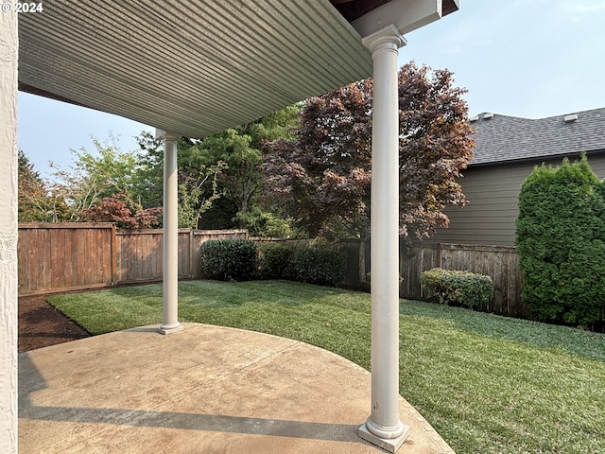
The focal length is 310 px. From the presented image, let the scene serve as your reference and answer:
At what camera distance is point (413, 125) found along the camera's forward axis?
7211mm

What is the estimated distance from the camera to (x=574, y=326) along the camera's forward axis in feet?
16.6

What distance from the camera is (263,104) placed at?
3219mm

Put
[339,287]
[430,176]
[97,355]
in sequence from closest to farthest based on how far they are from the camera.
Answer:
1. [97,355]
2. [430,176]
3. [339,287]

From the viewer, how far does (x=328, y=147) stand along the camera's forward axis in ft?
25.3

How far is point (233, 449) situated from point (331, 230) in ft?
19.4

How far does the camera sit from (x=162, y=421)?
7.16 ft

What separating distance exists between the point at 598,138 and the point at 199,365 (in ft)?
30.3

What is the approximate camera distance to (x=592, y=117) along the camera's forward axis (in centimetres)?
796

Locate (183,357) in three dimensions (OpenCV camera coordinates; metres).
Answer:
(-1.21, 1.33, 3.21)

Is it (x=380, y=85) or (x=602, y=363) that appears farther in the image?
(x=602, y=363)

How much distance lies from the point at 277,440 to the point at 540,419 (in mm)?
1911

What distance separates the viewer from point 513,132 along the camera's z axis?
895 centimetres

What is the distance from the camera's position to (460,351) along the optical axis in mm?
3543

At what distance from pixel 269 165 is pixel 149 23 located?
18.7 ft

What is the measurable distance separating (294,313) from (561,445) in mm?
3559

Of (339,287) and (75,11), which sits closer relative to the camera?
(75,11)

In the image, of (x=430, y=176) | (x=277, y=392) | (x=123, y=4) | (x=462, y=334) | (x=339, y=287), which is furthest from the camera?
(x=339, y=287)

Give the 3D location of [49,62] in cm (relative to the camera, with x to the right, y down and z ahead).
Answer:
(-192, -124, 238)

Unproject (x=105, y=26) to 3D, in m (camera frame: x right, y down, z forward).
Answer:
(-1.26, -1.28, 2.01)

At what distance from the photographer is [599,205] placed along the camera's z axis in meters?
4.93

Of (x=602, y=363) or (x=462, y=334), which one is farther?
(x=462, y=334)

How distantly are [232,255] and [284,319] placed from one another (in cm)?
426
